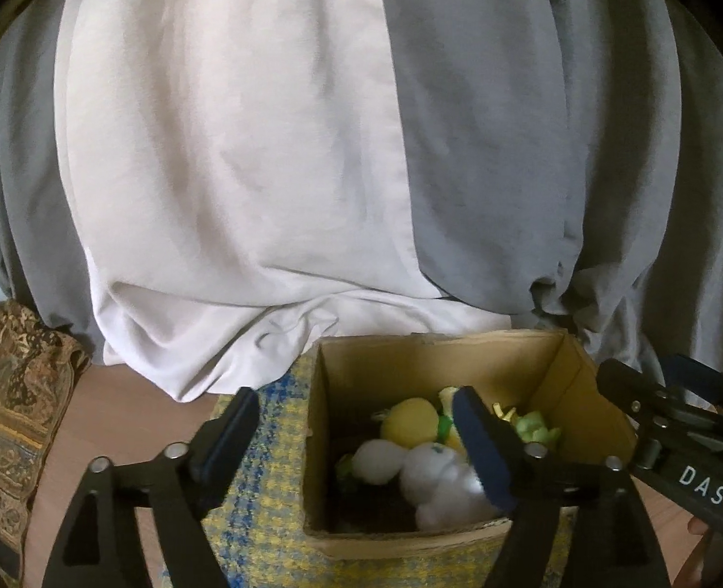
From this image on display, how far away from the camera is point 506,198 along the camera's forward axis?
280 mm

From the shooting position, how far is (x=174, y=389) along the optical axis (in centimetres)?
31.1

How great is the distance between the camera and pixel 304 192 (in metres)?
0.276

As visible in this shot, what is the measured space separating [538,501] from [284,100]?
11.73 inches

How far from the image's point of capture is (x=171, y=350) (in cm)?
31.3

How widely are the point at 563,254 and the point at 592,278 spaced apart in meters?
0.051

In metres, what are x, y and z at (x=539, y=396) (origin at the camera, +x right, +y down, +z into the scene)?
(0.194, 0.108, 0.268)

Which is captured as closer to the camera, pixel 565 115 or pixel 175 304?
pixel 565 115

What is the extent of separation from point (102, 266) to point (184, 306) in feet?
0.408

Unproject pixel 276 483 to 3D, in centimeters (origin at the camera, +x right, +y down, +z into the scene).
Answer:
(-9.0, 19.9, 25.9)

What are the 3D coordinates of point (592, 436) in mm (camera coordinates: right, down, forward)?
(201, 119, 177)

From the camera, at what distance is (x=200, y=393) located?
1.120 ft

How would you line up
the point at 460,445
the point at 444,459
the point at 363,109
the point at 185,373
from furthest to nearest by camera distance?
the point at 185,373 > the point at 363,109 > the point at 460,445 > the point at 444,459

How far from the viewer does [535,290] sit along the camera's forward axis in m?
0.386

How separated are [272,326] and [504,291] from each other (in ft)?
1.036

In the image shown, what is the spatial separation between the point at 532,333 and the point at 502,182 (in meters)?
0.155

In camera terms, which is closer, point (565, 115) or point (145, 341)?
point (565, 115)

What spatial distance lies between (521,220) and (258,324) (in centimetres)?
34.7

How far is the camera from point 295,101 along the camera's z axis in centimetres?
21.7

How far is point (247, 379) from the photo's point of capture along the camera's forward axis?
0.357 metres

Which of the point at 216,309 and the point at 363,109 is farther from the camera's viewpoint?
the point at 216,309

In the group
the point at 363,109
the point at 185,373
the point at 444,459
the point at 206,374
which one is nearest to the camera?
the point at 444,459

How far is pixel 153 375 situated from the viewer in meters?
0.286
